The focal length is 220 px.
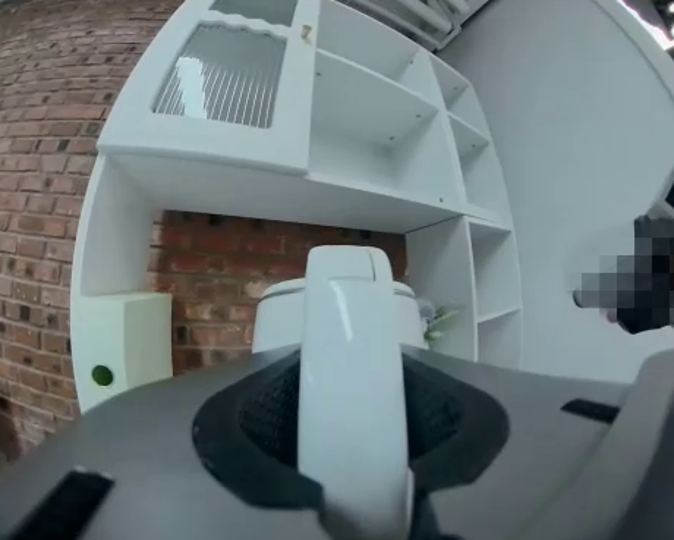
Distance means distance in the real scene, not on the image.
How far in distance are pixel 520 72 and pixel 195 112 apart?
1445mm

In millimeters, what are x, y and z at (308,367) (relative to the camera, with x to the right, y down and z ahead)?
(-12, 41, 91)

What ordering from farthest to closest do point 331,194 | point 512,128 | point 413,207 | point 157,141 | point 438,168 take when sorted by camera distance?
point 512,128 → point 438,168 → point 413,207 → point 331,194 → point 157,141

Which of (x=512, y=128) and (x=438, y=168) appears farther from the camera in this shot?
(x=512, y=128)

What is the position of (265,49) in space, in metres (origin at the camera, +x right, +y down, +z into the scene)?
(-0.139, -0.401, 0.277)

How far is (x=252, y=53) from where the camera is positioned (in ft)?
0.879

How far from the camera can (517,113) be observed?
727 mm

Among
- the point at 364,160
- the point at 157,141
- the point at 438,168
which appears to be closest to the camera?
the point at 157,141

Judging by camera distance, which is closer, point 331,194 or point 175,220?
point 331,194

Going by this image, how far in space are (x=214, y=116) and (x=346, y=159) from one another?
0.459 m

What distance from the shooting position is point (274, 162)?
0.275 meters

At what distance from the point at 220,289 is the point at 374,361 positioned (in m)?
0.545

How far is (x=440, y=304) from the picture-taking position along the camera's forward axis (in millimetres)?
569

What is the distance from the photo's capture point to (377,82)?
1.386 ft

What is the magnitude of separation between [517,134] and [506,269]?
0.734 meters

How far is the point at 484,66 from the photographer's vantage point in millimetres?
807

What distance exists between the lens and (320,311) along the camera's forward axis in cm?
9.8

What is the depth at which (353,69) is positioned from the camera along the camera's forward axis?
1.263ft

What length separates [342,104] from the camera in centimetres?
50.5

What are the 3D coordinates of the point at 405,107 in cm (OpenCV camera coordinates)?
(19.5, -45.5, 50.6)

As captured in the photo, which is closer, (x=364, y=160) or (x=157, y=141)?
(x=157, y=141)

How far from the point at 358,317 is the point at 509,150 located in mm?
1249

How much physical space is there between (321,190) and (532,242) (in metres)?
0.980
